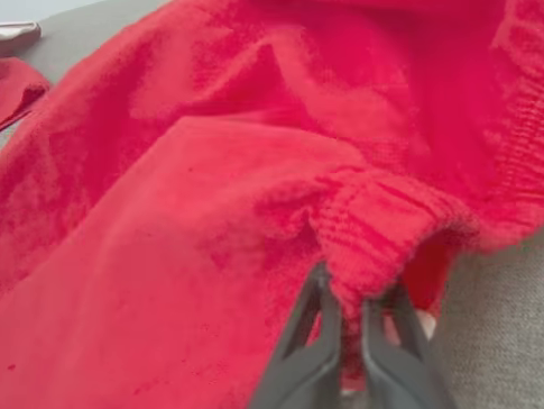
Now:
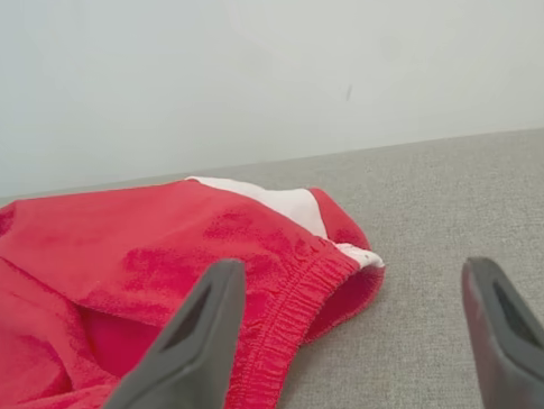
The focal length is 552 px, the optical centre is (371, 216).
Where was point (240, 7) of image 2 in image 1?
out of view
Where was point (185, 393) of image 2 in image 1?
on the gripper
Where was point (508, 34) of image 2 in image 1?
out of view
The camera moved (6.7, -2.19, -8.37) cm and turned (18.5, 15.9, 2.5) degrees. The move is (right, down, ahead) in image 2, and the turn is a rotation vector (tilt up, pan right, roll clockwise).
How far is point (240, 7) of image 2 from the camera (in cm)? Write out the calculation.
Same point in image 1: out of view, so can't triangulate
Depth by eye ≈ 52.9 cm
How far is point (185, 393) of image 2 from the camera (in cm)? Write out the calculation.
Same point in image 1: it moves with the camera, so can't triangulate
Depth by eye ≈ 8.0 cm
